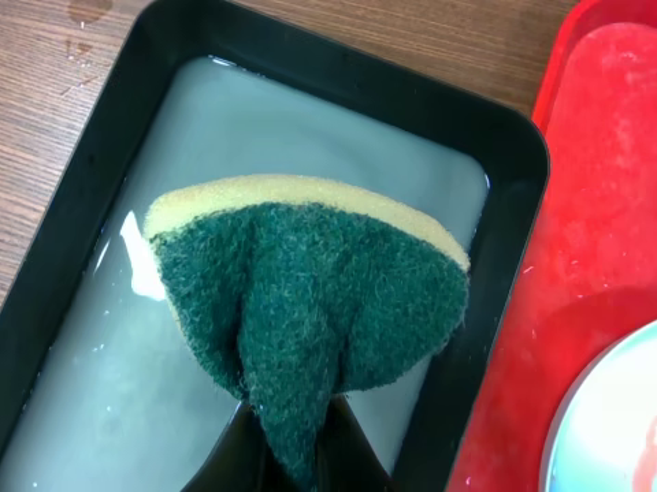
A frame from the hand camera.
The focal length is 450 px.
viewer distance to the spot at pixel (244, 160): 8.7 in.
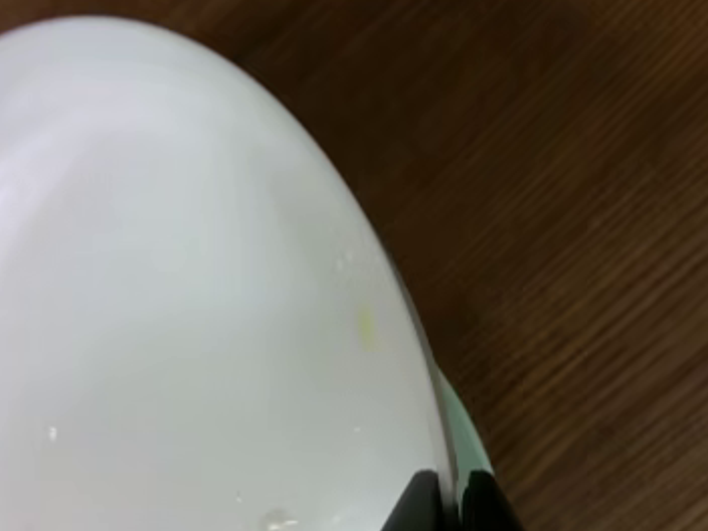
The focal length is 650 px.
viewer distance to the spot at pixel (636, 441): 6.2 in.
